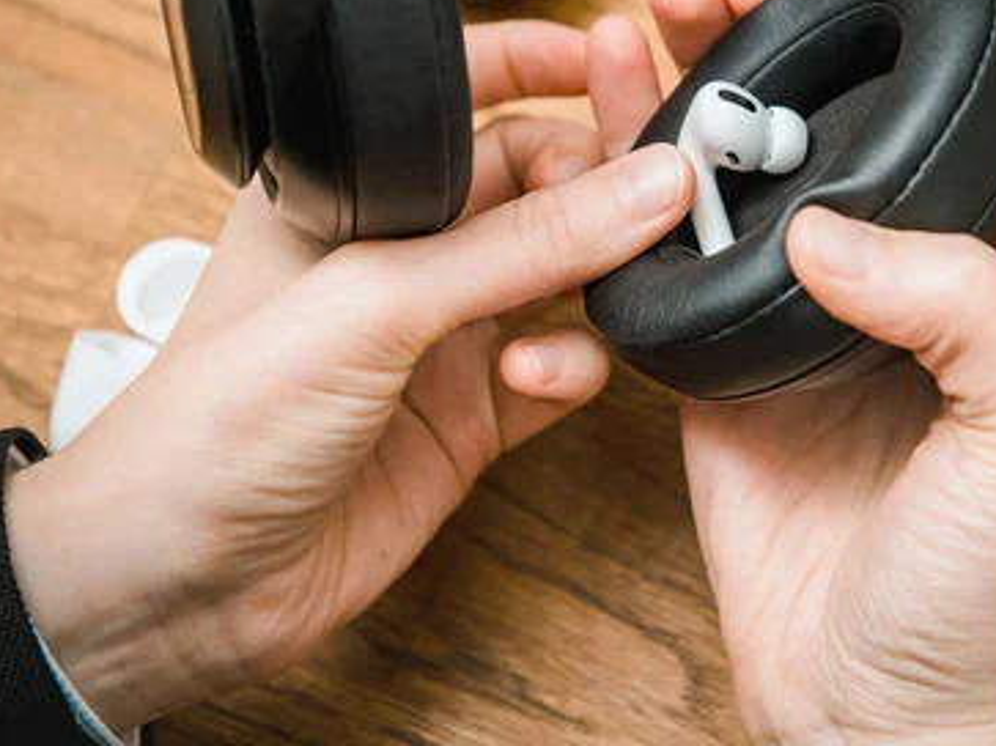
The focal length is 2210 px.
The white plastic object at pixel (x=127, y=352) and the white earbud at pixel (x=736, y=149) sit about 15.2 centimetres from each other.
A grasp on the white earbud at pixel (x=736, y=149) requires a jaw opening of about 2.1 centimetres.
Comparing the white earbud at pixel (x=736, y=149) with the white plastic object at pixel (x=127, y=352), the nearer to the camera is the white earbud.
